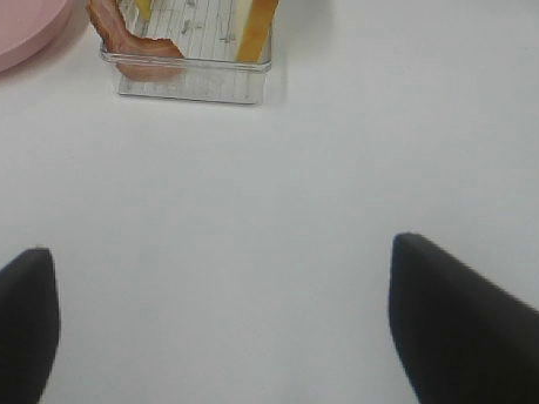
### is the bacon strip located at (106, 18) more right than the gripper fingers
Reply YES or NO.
NO

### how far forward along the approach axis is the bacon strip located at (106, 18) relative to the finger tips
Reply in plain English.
34.4 centimeters forward.

